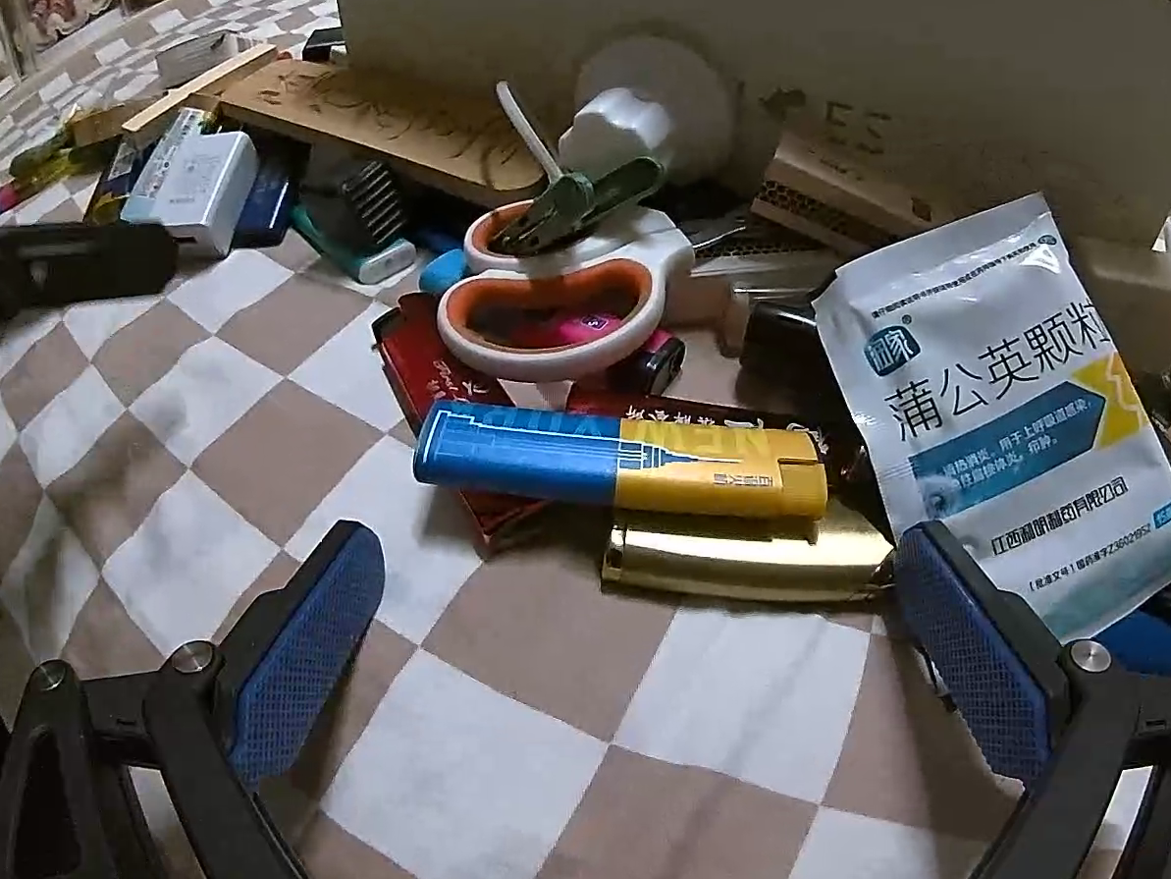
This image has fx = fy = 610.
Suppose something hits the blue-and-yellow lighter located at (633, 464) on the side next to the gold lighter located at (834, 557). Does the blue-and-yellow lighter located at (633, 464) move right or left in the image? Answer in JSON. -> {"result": "left"}
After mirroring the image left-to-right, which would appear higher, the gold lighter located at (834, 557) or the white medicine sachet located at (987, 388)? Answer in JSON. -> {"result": "the white medicine sachet"}
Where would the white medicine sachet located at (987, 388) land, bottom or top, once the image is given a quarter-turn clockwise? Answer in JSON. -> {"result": "bottom"}
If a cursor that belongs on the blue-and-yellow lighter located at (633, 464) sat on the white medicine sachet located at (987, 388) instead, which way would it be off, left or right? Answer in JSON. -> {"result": "right"}
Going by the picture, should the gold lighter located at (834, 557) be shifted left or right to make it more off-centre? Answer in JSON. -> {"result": "right"}
